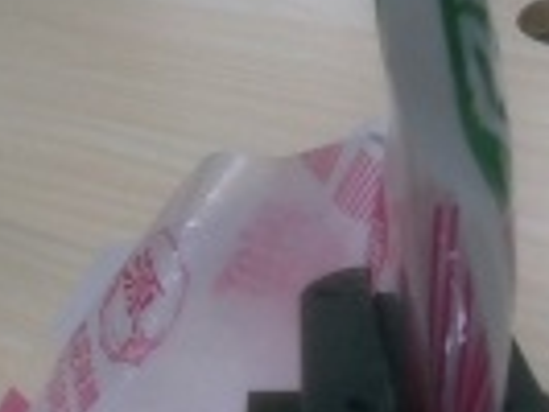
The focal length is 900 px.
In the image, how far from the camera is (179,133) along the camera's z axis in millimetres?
365

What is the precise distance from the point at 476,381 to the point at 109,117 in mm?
322

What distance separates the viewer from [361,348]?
89 millimetres

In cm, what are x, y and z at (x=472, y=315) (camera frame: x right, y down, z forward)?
(1.8, 1.0, 7.9)

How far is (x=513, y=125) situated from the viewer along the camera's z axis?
0.34m

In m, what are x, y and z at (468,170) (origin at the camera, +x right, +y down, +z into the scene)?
(0.017, -0.003, 0.079)

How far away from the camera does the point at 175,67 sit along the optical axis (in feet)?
1.34

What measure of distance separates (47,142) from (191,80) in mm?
67

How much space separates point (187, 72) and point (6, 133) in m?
0.08

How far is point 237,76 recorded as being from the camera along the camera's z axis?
393 mm

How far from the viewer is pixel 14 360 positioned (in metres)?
0.28

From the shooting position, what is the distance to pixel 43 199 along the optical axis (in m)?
0.34

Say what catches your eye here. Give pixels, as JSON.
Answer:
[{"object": "bag film", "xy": [443, 96]}]

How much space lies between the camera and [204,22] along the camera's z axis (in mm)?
440
